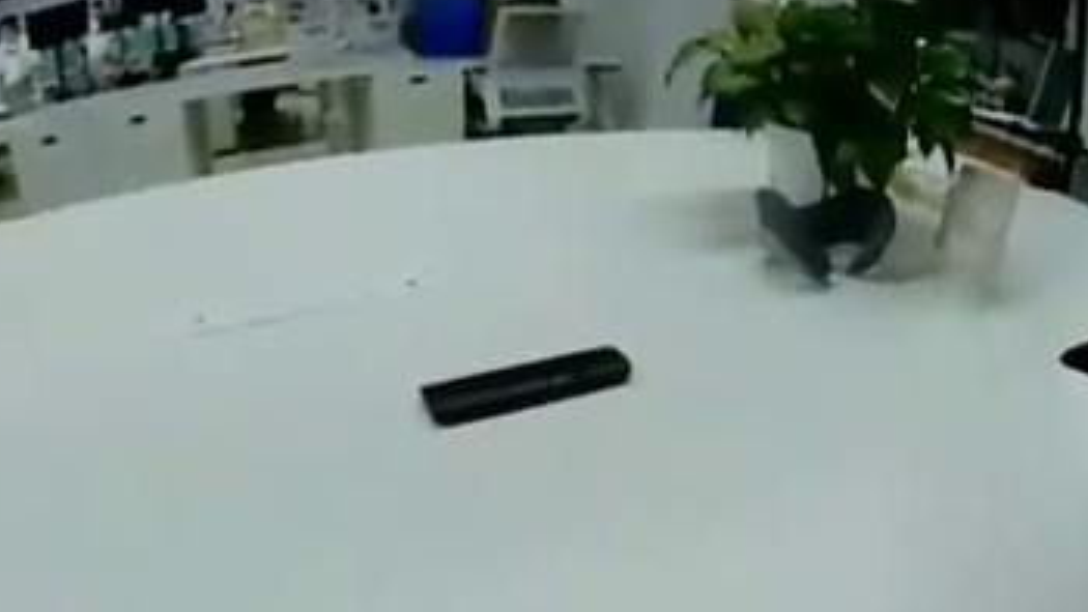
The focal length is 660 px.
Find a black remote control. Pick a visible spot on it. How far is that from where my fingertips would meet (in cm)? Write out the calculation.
Where the fingertips would meet: pixel (467, 573), depth ≈ 12.4 cm
Black remote control: pixel (526, 386), depth ≈ 43.5 cm
Ahead = object depth − fingertip depth = 43.5 − 12.4 = 31.1 cm
Right of the fingertips ≈ 3.3 cm
Down from the fingertips ≈ -0.6 cm
Straight-line distance = √(ahead² + right² + down²) = √(31.1² + 3.3² + (-0.6)²) = 31.3 cm
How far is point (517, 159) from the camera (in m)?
0.98
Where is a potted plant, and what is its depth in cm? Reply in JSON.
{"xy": [843, 91], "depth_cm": 61.0}
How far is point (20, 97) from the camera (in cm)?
351.9
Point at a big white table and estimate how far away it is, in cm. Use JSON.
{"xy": [387, 585], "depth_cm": 30.1}
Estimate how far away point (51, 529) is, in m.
0.32
